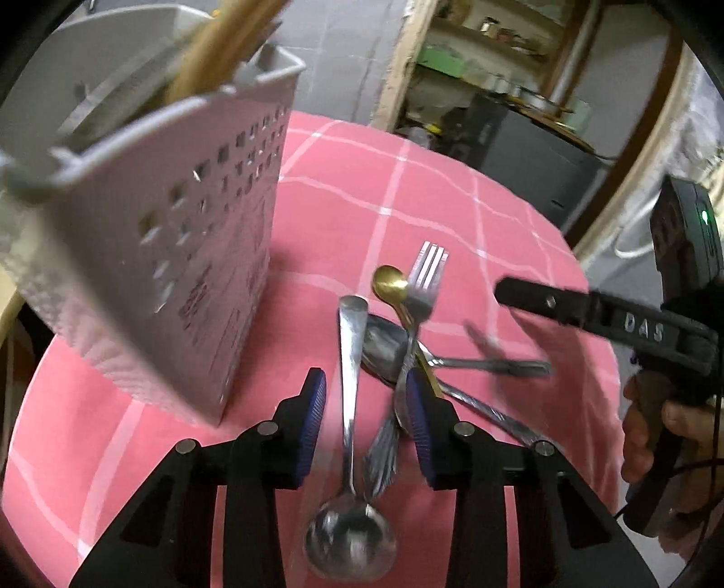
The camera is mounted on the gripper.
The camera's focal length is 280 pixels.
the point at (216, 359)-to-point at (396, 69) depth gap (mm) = 340
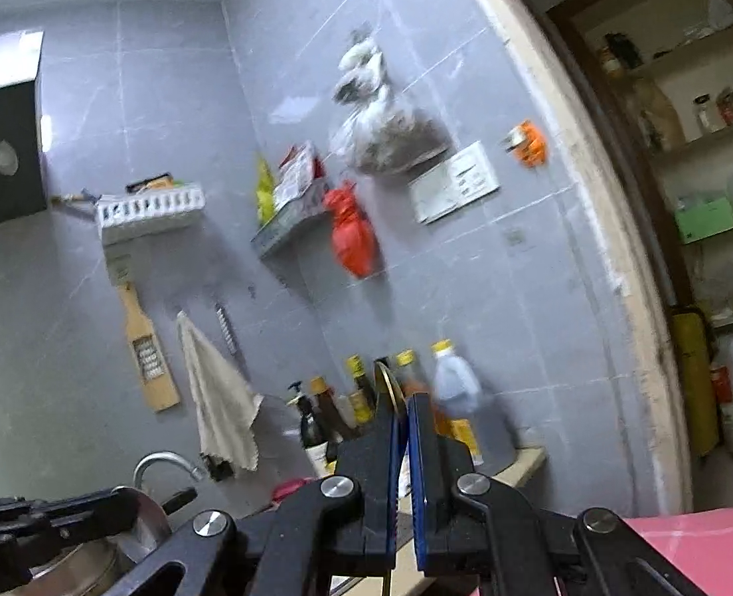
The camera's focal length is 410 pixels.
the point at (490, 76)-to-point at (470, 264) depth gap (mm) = 129
